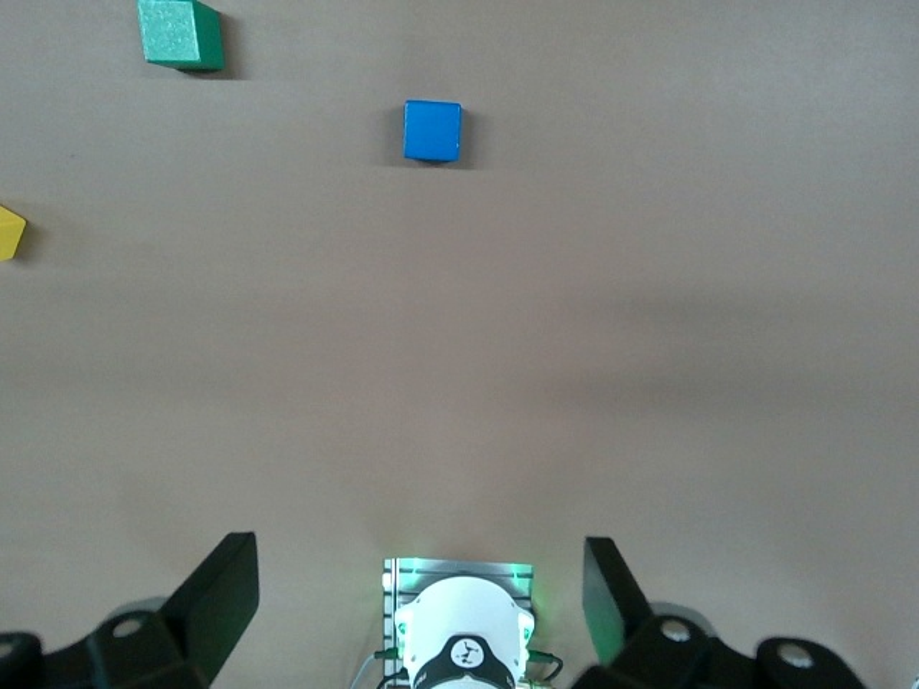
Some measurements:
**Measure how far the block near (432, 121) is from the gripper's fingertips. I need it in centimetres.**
approx. 42.6 centimeters

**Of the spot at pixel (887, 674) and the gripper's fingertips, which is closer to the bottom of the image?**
the spot at pixel (887, 674)

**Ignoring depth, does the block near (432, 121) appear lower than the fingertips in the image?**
no

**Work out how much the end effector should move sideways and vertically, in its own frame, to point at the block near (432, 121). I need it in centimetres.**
1.3 centimeters to the left, then 22.2 centimeters up

